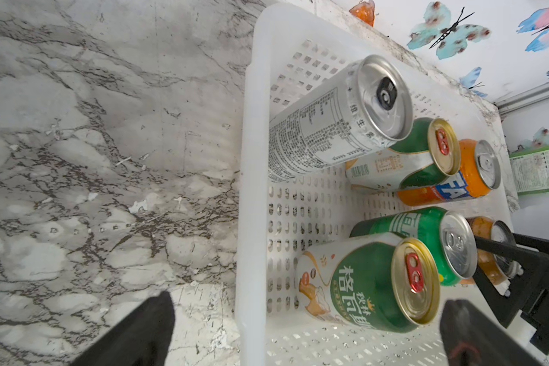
(1) By how much should the gripper move forward to bring its tips level with the bright green can at pixel [436, 225]?
Solution: ~128 mm
(2) Compute the left/right, up/down and forward/back components of the move to the white lattice basket at pixel [306, 361], in the hand frame.
Solution: Right: 0 mm / down: 135 mm / forward: 59 mm
(3) gripper to the bright green can at pixel [436, 225]: go left or go right?
Solution: Right
(4) Test item: indicate whether the silver can at pixel [350, 119] is located left or right of the gripper.
Solution: Right
